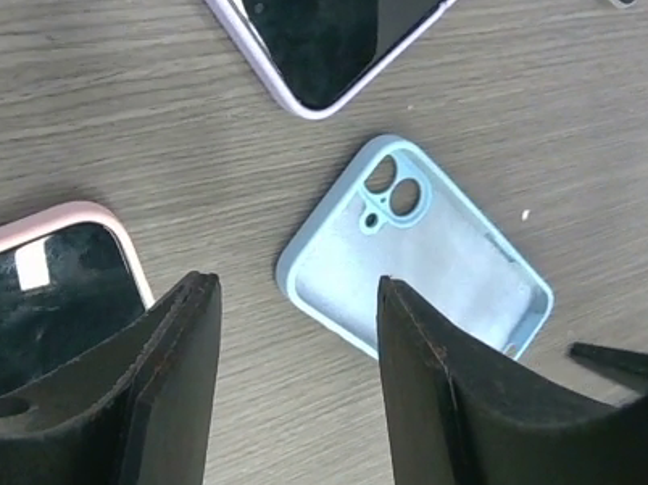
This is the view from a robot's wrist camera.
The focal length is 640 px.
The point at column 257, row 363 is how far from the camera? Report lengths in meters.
0.250 m

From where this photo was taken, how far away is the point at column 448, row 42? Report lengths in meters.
0.243 m

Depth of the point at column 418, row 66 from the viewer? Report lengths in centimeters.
23.9 cm

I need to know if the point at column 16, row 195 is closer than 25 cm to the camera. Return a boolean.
true

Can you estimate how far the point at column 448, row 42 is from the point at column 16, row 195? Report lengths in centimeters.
16.4 cm

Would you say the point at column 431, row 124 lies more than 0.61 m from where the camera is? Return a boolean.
false

